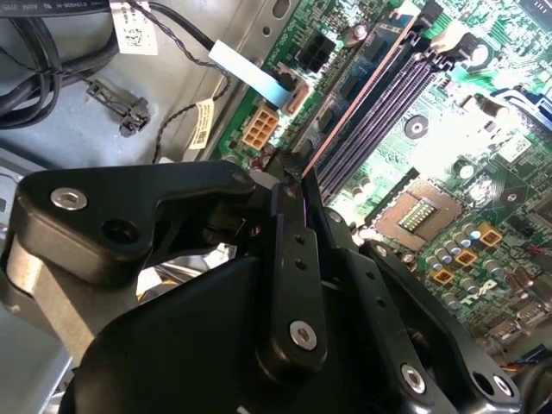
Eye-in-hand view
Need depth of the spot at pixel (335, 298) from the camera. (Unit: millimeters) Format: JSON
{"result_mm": 93}

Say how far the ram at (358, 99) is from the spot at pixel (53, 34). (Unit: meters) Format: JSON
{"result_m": 0.145}

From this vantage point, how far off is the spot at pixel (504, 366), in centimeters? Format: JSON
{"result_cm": 22.8}

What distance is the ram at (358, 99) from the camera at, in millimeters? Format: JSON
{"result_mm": 152}

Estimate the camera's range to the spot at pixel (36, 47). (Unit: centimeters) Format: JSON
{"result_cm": 13.9}

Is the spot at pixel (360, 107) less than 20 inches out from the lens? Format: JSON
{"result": true}

